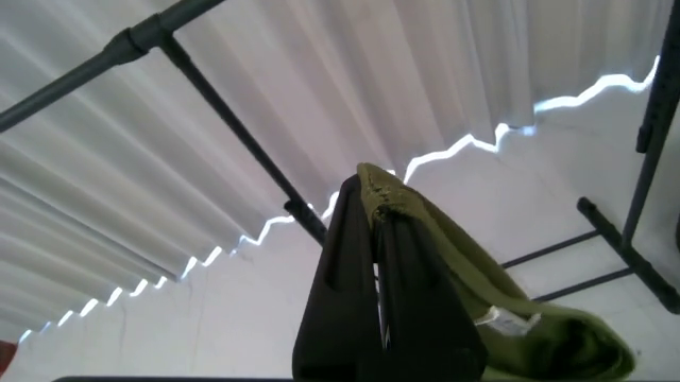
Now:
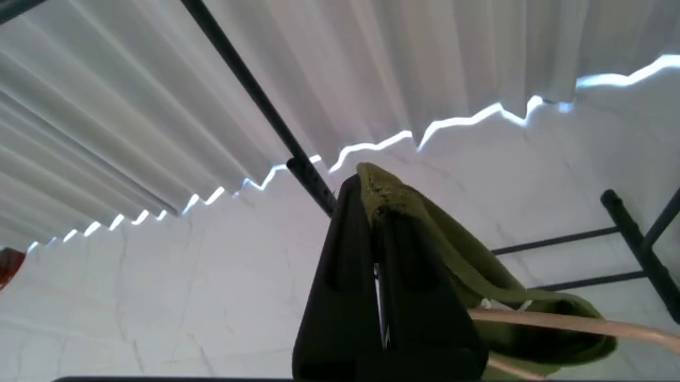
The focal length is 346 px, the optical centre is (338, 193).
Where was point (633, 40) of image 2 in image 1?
[573, 67]
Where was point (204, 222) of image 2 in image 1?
[204, 284]
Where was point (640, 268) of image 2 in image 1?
[625, 266]
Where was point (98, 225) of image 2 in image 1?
[95, 302]
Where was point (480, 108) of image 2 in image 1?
[454, 141]
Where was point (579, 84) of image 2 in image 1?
[537, 109]
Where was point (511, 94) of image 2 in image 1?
[479, 124]
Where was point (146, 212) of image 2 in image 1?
[144, 282]
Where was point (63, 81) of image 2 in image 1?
[63, 162]
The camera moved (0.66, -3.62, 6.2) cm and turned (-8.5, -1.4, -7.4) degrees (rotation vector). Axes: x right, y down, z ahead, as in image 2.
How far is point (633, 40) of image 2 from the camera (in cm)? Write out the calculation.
Match in image 1: (573, 67)
Lens distortion: small
Corrected for the turn = (573, 67) rotated by (8.5, 1.4, 7.4) degrees = (620, 38)
Shift in x = 620 - 633 = -13 px
Pixels from centre = 620 - 338 = 282 px
Depth = (focal length * move right - pixels from centre * move ahead) / shift = (346 * 0.66 - 282 * 6.2) / (-13) = (228.36 - 1748.4) / (-13) = -1520.04 / (-13) = 116.9 cm
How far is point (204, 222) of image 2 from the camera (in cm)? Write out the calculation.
Match in image 1: (204, 284)
Lens distortion: small
Corrected for the turn = (204, 284) rotated by (8.5, 1.4, 7.4) degrees = (210, 214)
Shift in y = 214 - 222 = -8 px, too small to triangulate
Depth ≈ 173.9 cm
